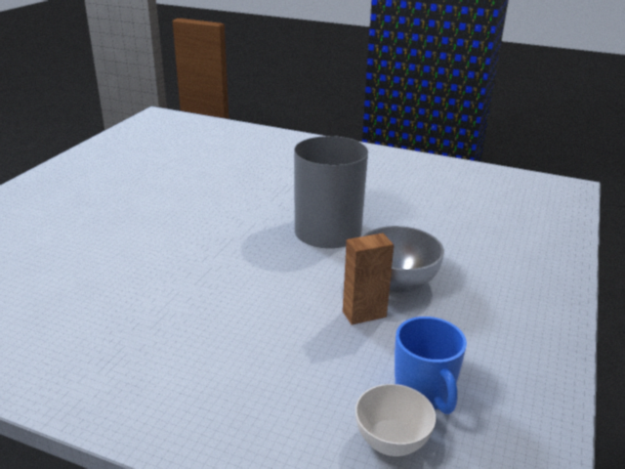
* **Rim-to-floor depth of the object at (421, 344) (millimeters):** 74
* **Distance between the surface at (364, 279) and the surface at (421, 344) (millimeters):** 113
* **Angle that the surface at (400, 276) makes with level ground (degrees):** 84
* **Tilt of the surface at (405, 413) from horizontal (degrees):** 54
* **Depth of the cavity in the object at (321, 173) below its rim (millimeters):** 143
